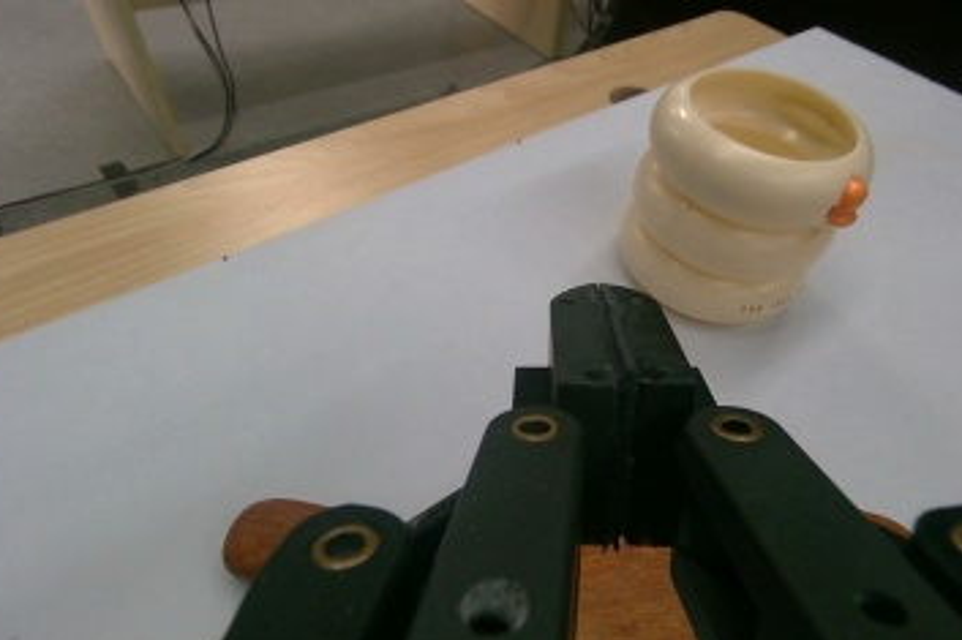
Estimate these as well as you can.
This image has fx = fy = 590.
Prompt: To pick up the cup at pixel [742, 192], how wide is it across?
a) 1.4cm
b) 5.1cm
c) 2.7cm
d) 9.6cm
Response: d

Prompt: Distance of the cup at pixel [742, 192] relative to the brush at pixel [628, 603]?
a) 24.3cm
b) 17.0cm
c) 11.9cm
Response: b

